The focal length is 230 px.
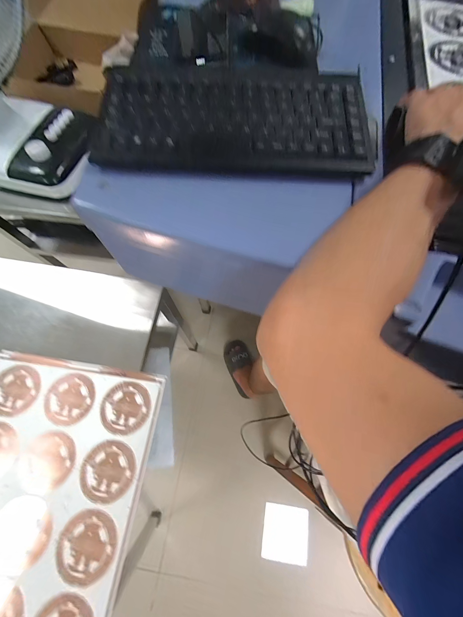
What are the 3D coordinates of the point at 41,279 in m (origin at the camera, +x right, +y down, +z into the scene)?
(-0.416, -0.064, 0.513)

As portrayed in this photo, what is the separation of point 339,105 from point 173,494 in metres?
1.196

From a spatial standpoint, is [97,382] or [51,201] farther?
[51,201]

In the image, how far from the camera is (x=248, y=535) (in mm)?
990

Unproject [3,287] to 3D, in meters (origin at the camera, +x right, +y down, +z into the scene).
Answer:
(-0.489, -0.045, 0.504)

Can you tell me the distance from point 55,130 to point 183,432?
1036 millimetres

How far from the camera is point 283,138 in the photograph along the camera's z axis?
0.243 metres

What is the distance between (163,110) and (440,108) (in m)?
0.282

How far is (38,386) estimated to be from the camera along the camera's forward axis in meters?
0.436

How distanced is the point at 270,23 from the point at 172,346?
64.4 centimetres

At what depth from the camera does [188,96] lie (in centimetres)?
26.1

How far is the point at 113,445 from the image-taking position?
1.339 ft

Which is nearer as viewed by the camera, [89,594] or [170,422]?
[89,594]

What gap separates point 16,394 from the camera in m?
0.430

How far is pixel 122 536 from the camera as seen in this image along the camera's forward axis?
0.368 meters

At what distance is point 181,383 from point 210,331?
255 mm

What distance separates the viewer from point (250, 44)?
320 mm

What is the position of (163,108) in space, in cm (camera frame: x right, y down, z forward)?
(-7.4, -21.8, 25.5)

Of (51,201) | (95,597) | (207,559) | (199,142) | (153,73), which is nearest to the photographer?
(199,142)

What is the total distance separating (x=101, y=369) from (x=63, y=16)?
1.315 meters

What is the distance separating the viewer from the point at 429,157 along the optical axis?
196 mm

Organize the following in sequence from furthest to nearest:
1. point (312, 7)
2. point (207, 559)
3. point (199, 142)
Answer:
1. point (207, 559)
2. point (312, 7)
3. point (199, 142)

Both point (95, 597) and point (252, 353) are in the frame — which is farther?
point (252, 353)
